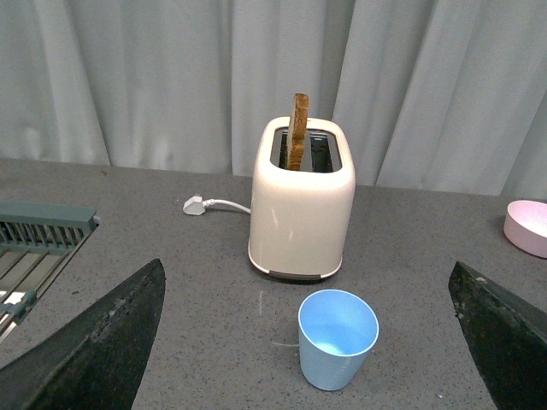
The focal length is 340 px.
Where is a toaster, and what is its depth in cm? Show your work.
Position in the image: (301, 213)
Endpoints: (251, 195), (351, 202)
Size in the image = √((351 - 251)² + (202 - 195)²) = 100 px
Actual size ≈ 12.2 cm
Distance from the camera = focal length × actual size / size in the image = 340 × 12.2 / 100 = 41.5 cm
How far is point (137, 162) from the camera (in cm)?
74.3
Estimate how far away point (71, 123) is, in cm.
69.1
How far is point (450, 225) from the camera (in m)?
0.620
